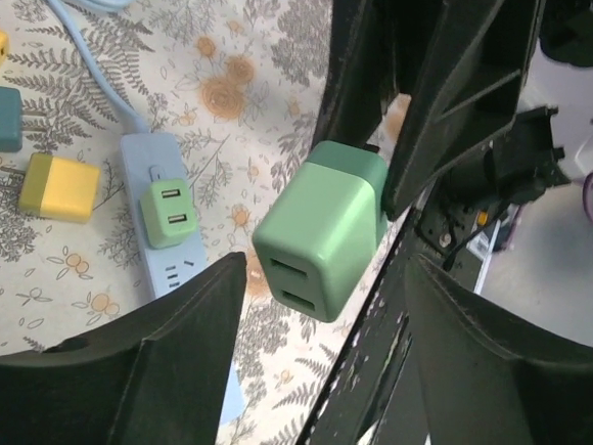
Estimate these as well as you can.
After a horizontal flip of this frame, like a selfie preview, where would the green plug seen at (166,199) appear: right or left?
=> Right
Moving the light blue power strip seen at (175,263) which way, left or right, would make it less off-centre in the picture?
=> Right
To push the light blue power strip off the nearer of the photo's left and right edges, which side of it do I poke, left or right?
=> Right
